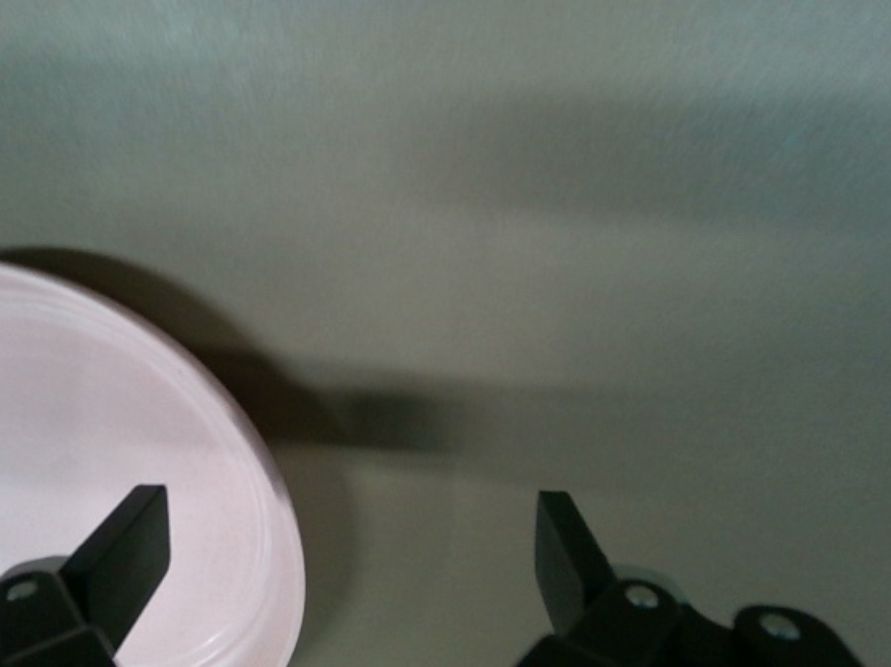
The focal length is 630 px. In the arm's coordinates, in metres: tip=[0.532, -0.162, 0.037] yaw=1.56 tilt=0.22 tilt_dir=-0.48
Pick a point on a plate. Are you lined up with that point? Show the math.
Plate: pixel (31, 401)
Going straight down, the gripper lands at: (373, 443)
Error right in the picture ≈ -0.116 m
Error up in the picture ≈ 0.013 m
Picture right, in the arm's axes = (cos(yaw), sin(yaw)) = (cos(1.56), sin(1.56)) = (0.011, 1.000)
Picture up, in the arm's axes = (-sin(yaw), cos(yaw)) = (-1.000, 0.011)
Move = error right × picture right + error up × picture up = -0.116 × (0.011, 1.000) + 0.013 × (-1.000, 0.011) = (-0.014, -0.116) m
Goal = tip + move = (0.532, -0.162) + (-0.014, -0.116) = (0.518, -0.278) m
Length of the move = √((-0.014)² + (-0.116)²) = 0.117 m
Lined up (within 0.02 m)? 0.117 ≥ 0.02, so no
